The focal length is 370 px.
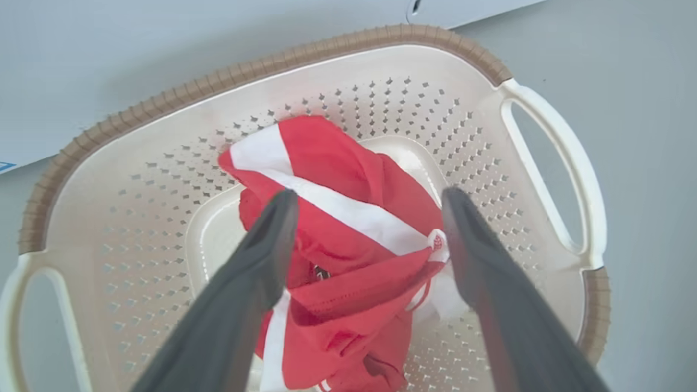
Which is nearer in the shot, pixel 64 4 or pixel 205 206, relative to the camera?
pixel 64 4

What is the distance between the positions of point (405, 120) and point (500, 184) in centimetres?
9.5

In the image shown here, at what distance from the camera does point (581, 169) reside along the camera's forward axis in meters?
0.211

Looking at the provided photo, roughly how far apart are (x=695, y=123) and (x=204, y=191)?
0.501 metres

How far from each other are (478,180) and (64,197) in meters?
0.291

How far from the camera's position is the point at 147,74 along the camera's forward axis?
0.272m

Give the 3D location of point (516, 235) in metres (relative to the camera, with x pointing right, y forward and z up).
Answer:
(0.132, 0.283, -0.031)

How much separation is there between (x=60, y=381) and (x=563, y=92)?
57.7 centimetres

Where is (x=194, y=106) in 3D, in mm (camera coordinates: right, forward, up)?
(-94, 230, 55)

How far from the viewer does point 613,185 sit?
0.355m

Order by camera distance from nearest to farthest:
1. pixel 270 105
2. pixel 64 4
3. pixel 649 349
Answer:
pixel 64 4
pixel 270 105
pixel 649 349

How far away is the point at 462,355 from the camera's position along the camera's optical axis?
271 millimetres

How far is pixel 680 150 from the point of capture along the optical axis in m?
0.354

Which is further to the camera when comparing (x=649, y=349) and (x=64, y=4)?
(x=649, y=349)

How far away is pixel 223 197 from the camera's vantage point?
0.336 m

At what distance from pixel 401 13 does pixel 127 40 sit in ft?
0.615

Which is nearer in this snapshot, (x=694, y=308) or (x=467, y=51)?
(x=467, y=51)

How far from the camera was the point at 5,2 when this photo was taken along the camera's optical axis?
0.180 meters

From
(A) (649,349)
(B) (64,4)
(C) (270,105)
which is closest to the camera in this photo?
(B) (64,4)

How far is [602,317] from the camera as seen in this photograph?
8.26 inches

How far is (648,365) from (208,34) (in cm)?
46.7

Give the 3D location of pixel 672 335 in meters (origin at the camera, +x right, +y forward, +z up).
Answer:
(0.309, 0.327, -0.135)

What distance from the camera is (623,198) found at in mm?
352
